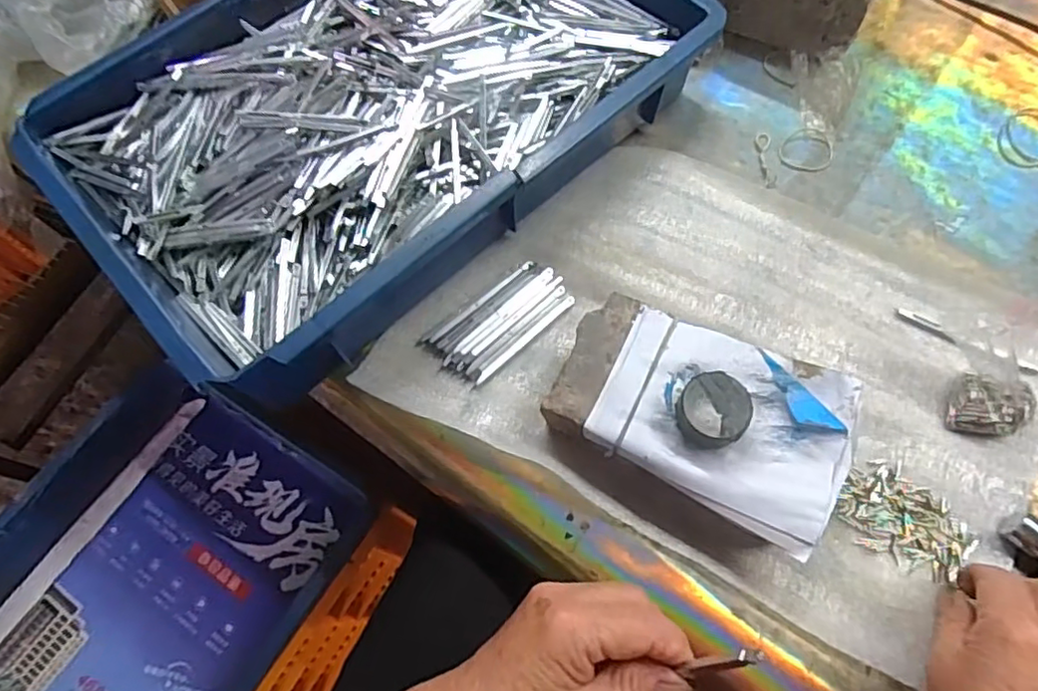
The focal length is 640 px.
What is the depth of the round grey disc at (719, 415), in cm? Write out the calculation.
Edge pixels: (714, 370), (714, 450)
True span ≈ 4.4 cm
Span in pixels = 450 - 370 = 80 px
Distance = focal length * true span / span in pixels = 640 * 4.4 / 80 = 35.2 cm
